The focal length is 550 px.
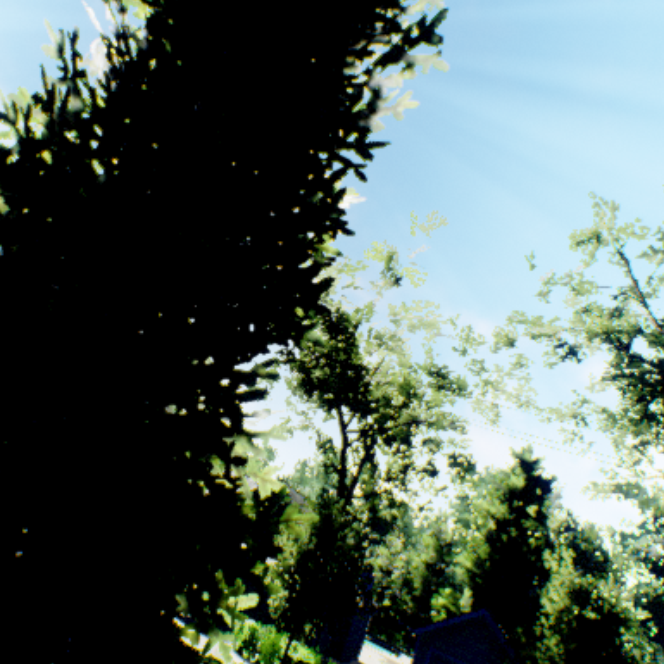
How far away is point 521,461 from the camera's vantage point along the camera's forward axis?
64824mm

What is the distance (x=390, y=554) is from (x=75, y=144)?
242 feet

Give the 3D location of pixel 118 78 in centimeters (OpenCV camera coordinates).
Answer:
(-272, -320, 656)

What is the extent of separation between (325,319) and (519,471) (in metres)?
49.3

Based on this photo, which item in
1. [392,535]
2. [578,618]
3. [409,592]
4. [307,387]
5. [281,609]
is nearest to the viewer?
[578,618]

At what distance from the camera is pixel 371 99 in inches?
330

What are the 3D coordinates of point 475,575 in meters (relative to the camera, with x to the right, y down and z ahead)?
(14.07, 24.85, 60.06)

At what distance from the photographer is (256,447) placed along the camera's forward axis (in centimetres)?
706

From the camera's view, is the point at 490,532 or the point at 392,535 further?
the point at 392,535

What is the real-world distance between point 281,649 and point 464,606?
42.7 m

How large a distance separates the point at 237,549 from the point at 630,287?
2173cm

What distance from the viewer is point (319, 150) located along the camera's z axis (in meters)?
7.26

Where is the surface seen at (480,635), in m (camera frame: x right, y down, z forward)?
(6.85, 14.57, 28.33)

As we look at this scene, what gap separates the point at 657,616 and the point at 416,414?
219 feet

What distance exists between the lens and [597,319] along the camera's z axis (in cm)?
2452

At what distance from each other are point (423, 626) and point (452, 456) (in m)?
12.5

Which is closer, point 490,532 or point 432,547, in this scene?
point 490,532

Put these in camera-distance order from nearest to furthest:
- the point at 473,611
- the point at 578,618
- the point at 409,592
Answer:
1. the point at 578,618
2. the point at 473,611
3. the point at 409,592

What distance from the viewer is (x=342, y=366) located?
2316 cm

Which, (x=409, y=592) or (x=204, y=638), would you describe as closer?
(x=204, y=638)

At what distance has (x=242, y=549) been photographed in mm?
5358

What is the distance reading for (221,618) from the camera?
78.2 feet

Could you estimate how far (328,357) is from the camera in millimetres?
22446
